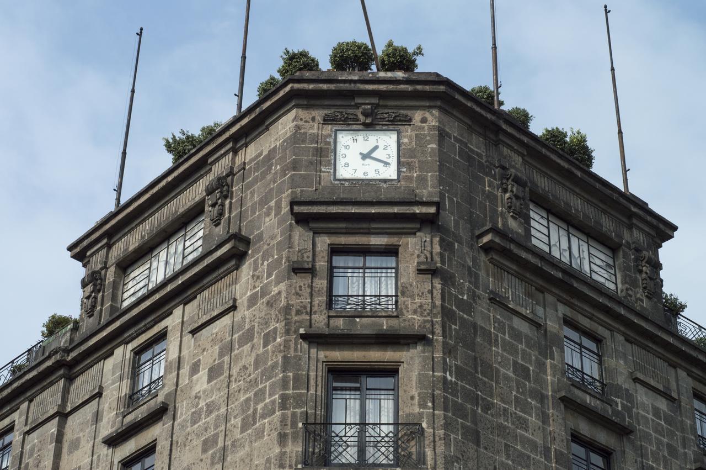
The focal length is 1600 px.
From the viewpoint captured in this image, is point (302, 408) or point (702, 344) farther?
point (702, 344)

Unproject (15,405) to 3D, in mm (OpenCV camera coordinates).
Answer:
(-10002, 5046, 47281)

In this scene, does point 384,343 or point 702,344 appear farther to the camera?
point 702,344

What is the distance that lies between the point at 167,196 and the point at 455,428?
12.4 metres

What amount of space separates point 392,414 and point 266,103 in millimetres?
9760

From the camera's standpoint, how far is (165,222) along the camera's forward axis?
43844 millimetres

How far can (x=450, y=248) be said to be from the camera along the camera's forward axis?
39031 millimetres

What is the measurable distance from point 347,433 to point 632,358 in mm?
9929

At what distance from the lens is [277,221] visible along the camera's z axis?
3966cm

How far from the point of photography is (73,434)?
43.7m

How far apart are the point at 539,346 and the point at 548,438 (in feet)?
8.30

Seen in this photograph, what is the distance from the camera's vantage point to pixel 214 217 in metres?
42.0

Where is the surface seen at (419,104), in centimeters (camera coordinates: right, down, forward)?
(171, -335, 4116)

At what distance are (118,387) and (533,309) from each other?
11.3m

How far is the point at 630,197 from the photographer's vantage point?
45.0 metres

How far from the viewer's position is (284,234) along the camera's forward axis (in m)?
39.2

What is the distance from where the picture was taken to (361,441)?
118 ft

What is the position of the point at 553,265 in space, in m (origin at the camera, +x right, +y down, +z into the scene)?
(5.13, 0.79, 40.84)

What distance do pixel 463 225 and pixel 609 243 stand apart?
20.5ft

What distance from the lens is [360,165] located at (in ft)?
132

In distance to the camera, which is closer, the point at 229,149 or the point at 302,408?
the point at 302,408
